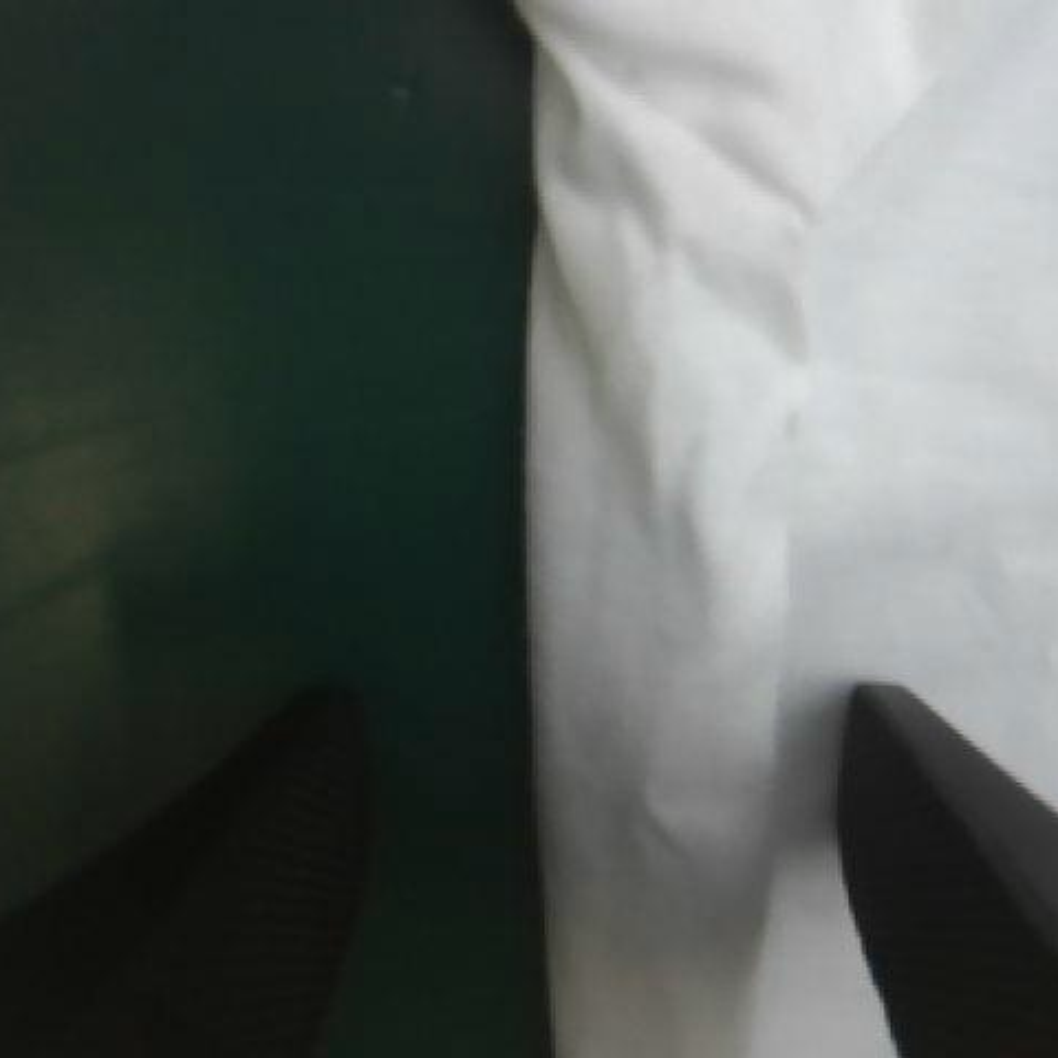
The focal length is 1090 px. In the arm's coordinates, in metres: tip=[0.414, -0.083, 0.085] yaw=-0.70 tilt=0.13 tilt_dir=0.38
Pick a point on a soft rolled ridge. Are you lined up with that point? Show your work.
Soft rolled ridge: pixel (666, 554)
Going straight down, the gripper lands at: (616, 760)
Gap right in the picture: about 0.006 m
Gap up in the picture: about 0.026 m
Picture right, in the arm's axes = (cos(yaw), sin(yaw)) = (cos(-0.70), sin(-0.70)) = (0.765, -0.644)
Picture up, in the arm's axes = (-sin(yaw), cos(yaw)) = (0.644, 0.765)
Move = gap right * picture right + gap up * picture up = 0.006 * (0.765, -0.644) + 0.026 * (0.644, 0.765) = (0.021, 0.016) m
Target = tip + move = (0.414, -0.083) + (0.021, 0.016) = (0.435, -0.067) m
Distance to move = sqrt(0.021^2 + 0.016^2) = 0.026 m
Lined up (within 0.02 m)? 0.026 >= 0.02, so no
